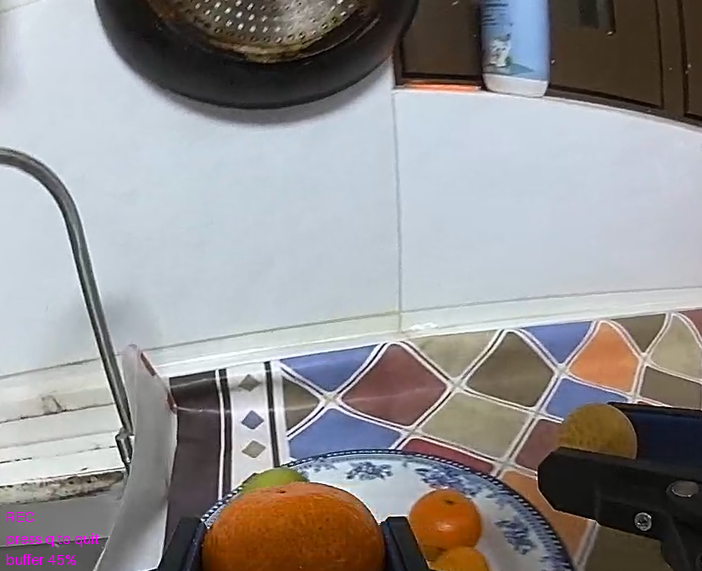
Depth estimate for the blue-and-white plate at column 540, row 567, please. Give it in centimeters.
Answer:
23.3 centimetres
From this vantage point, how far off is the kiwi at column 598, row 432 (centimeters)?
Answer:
13.2 centimetres
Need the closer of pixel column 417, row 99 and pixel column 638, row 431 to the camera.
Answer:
pixel column 638, row 431
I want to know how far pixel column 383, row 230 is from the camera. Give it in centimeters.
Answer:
41.2 centimetres
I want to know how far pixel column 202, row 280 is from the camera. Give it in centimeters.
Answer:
38.8 centimetres
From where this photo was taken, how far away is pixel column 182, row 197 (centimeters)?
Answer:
36.4 centimetres
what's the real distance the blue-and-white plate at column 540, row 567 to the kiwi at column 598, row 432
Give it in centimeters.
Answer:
15.0 centimetres
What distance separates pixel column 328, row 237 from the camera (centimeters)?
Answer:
40.4 centimetres
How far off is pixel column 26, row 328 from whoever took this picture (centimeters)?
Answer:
35.8 centimetres
